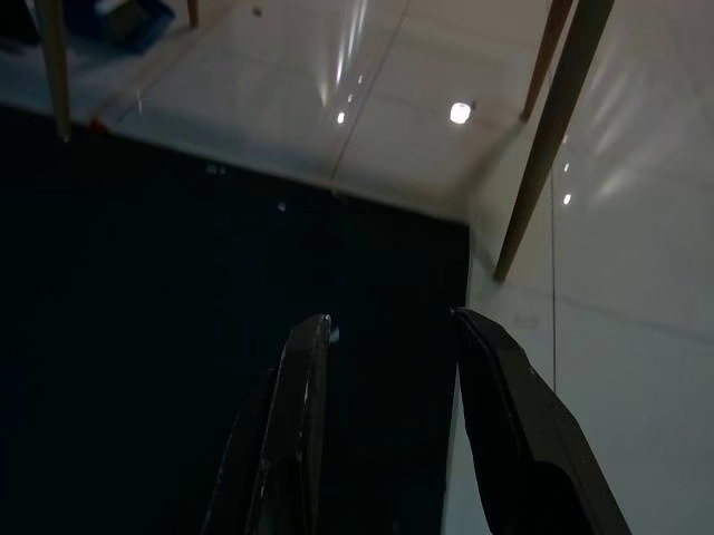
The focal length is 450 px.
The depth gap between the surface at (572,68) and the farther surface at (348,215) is 35 cm.
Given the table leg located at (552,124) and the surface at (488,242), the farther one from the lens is the surface at (488,242).
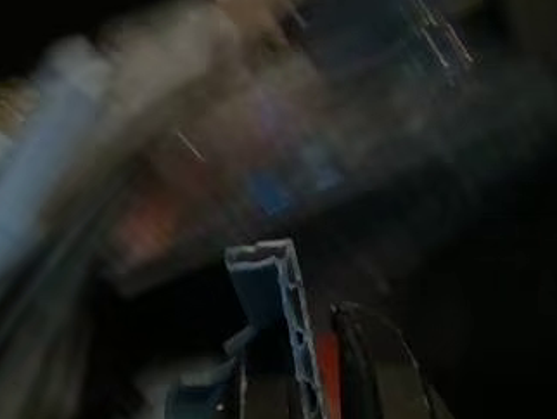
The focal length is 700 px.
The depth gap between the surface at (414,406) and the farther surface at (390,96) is 12 cm.
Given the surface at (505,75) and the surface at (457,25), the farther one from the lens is the surface at (457,25).
